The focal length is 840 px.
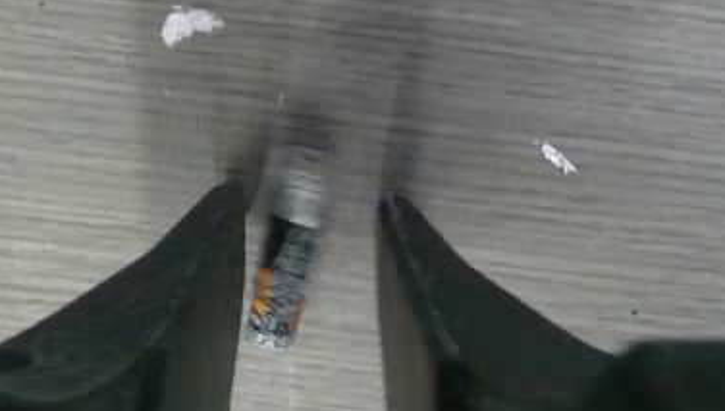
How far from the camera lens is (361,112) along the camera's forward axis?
5.47 inches

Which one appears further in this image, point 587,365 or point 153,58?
point 153,58

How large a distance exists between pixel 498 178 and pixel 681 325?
5.1 cm

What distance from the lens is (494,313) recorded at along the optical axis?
92 mm

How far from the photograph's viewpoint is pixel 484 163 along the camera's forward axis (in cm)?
14.5

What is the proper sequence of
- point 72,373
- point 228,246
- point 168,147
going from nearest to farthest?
point 72,373, point 228,246, point 168,147

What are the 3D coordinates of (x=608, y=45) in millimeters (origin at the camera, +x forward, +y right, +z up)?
(130, 38, 25)

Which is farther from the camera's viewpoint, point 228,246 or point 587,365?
point 228,246

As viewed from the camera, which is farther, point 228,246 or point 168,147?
point 168,147

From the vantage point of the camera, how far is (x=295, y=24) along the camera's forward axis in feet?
0.423

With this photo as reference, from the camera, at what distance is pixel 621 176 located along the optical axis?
14.6cm

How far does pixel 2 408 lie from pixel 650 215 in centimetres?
12.8

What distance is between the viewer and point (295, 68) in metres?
0.134

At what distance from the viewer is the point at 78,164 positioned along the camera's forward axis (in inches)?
5.81

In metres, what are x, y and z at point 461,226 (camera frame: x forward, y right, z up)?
(0.154, 0.018, -0.003)

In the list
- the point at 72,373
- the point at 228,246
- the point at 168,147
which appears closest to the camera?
the point at 72,373

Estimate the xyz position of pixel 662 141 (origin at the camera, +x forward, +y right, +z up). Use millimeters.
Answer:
(141, 50, 11)

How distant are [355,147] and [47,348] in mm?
75

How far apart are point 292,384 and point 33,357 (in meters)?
0.110

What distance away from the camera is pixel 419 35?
5.11 inches

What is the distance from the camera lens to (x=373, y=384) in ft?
0.594

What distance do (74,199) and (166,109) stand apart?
0.093 ft

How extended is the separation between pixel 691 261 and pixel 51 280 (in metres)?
0.123
